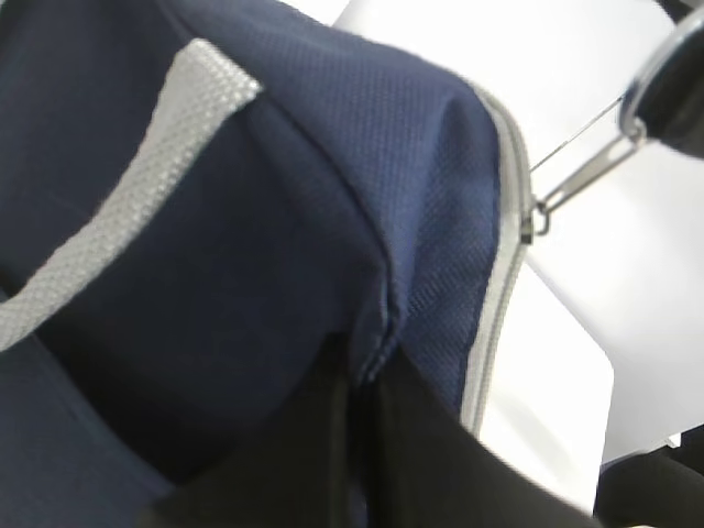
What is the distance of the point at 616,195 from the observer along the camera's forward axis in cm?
64.4

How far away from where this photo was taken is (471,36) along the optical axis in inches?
26.79

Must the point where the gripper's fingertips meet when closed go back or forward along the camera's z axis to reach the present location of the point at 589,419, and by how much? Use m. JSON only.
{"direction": "forward", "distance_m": 0.429}

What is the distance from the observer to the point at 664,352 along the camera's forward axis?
0.67m

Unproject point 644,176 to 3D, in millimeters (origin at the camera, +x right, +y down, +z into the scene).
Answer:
(333, -79, 622)

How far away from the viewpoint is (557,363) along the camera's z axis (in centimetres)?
58.0

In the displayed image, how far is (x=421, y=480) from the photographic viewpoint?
65mm

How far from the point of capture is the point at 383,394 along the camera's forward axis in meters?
0.09

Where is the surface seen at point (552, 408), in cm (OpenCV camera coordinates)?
(19.3, 15.6, 52.4)

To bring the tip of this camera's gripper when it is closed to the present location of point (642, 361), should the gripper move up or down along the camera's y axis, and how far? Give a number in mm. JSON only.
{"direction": "down", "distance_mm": 114}

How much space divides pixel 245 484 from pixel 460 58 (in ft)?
2.30

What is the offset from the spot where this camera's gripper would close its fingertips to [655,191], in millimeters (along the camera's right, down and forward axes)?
(342, -93, 500)

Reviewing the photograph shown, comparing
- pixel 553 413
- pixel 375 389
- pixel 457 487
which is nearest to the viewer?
pixel 457 487

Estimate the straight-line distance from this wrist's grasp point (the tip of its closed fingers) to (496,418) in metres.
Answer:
0.38

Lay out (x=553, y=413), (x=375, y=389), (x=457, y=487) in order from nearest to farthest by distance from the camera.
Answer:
(x=457, y=487)
(x=375, y=389)
(x=553, y=413)

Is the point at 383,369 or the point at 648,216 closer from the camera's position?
the point at 383,369

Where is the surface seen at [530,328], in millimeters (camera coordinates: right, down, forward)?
(195, 90, 594)

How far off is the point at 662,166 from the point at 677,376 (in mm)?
264

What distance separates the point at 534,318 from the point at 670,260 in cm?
17.9

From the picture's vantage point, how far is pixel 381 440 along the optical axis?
0.08 meters

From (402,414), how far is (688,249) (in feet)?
2.15

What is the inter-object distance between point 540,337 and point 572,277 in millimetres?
146

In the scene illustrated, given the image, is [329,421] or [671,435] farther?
[671,435]

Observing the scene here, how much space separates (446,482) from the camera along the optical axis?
0.07 m

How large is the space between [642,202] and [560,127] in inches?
5.08

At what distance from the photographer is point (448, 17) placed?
27.19 inches
